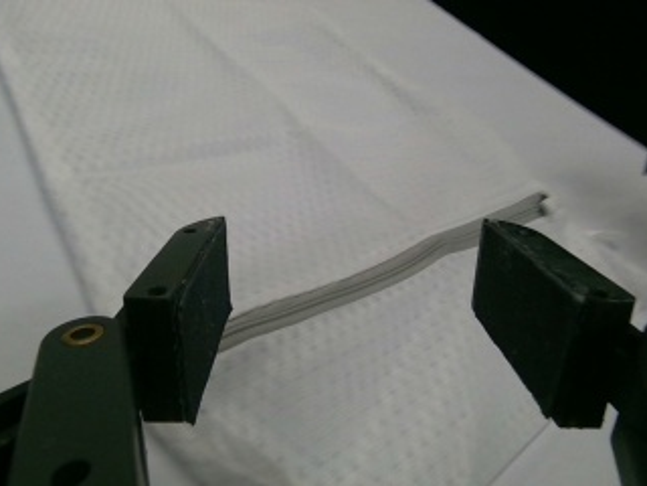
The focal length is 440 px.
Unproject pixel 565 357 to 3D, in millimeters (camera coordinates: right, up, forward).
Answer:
(40, -19, 73)

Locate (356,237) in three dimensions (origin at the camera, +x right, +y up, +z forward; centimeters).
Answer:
(1.7, 0.3, 23.5)

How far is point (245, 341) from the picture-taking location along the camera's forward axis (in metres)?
0.178

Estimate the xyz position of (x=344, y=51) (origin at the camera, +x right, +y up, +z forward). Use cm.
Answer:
(1.8, 16.9, 38.9)

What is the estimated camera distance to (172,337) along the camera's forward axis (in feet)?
0.227

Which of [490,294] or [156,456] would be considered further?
[156,456]

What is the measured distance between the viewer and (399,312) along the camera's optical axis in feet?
0.694

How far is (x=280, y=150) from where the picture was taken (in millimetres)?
264

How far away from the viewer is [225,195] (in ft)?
0.742

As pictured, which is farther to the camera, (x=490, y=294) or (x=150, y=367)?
(x=490, y=294)

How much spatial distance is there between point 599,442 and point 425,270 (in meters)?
0.107

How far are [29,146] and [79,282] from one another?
8.6cm

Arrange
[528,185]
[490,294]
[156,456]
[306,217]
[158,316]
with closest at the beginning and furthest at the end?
[158,316]
[490,294]
[156,456]
[306,217]
[528,185]

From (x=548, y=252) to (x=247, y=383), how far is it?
0.120 meters

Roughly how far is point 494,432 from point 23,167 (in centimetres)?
24.0

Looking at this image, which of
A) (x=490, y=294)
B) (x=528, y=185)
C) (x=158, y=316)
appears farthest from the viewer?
(x=528, y=185)

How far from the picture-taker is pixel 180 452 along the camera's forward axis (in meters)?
0.145

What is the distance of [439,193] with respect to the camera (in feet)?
0.933

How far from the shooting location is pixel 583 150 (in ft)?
1.317

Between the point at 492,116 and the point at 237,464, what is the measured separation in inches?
14.15

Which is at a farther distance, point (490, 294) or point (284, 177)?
point (284, 177)

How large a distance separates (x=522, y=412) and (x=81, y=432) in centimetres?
19.0

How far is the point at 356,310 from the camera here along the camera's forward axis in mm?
205
